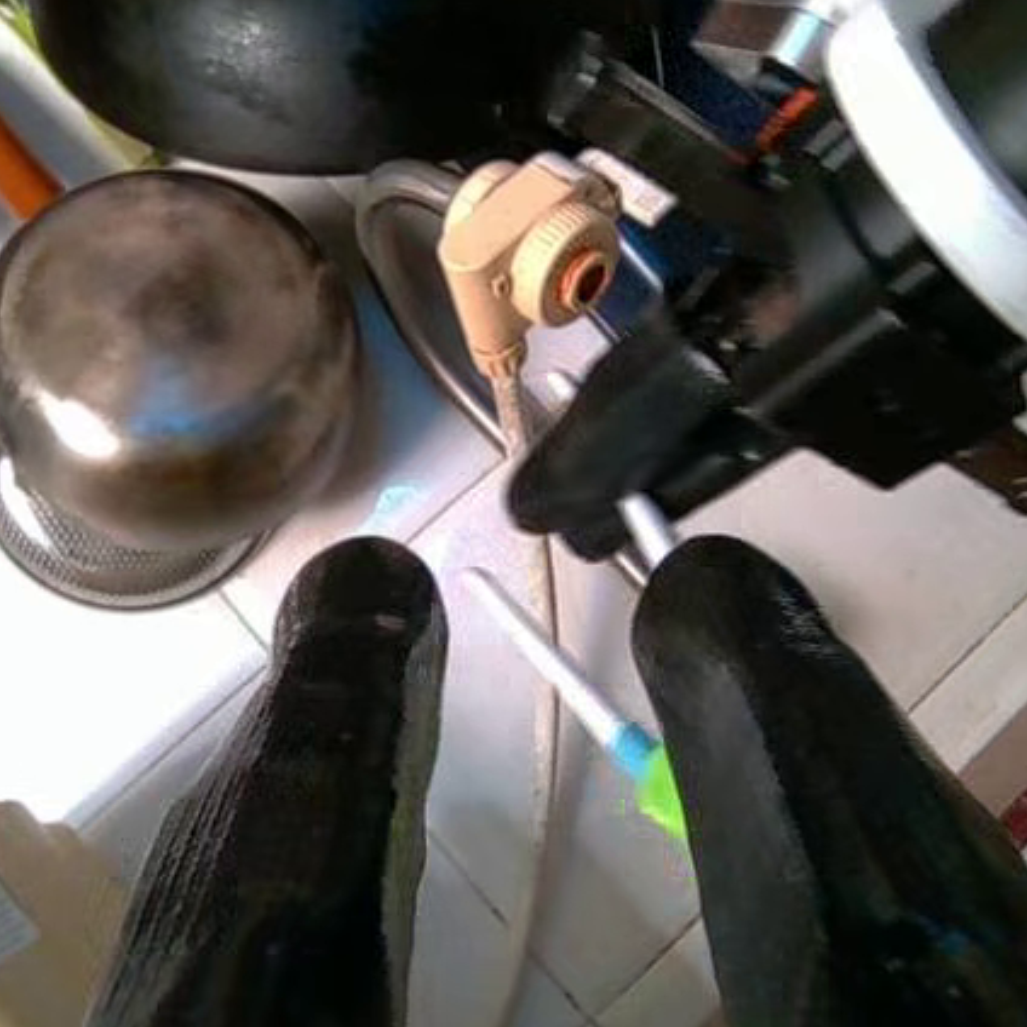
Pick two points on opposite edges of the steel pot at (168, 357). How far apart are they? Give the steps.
Real size ≈ 17.0 cm
Edge pixels: (168, 173), (168, 548)
Size in the image = 548 − 173 = 375 px
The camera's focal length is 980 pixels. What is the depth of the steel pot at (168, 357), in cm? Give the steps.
Distance from the camera = focal length × real size / size in the image = 980 × 17.0 / 375 = 44.4 cm
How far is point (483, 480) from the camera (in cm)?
53.2
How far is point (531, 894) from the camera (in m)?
0.477
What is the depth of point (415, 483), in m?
0.531
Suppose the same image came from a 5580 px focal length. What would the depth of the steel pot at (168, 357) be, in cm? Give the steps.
Distance from the camera = focal length × real size / size in the image = 5580 × 17.0 / 375 = 253.0 cm
